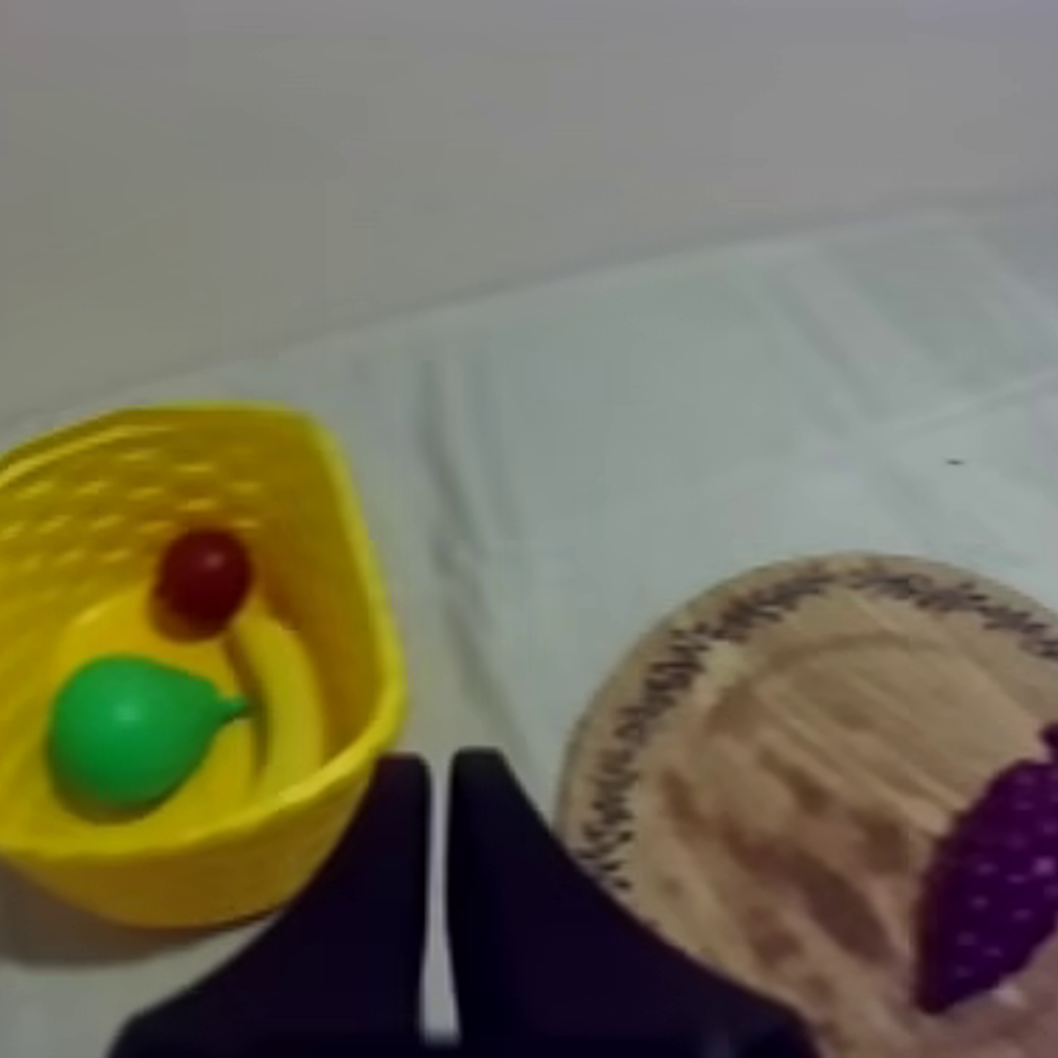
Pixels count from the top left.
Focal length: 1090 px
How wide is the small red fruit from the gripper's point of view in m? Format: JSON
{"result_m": 0.046}

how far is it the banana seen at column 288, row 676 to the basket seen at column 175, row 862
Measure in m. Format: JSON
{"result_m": 0.138}

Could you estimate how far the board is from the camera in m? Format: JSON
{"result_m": 0.477}

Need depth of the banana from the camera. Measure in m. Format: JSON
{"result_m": 0.507}

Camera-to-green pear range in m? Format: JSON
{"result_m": 0.447}

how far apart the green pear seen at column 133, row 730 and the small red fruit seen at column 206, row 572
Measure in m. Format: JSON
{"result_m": 0.104}

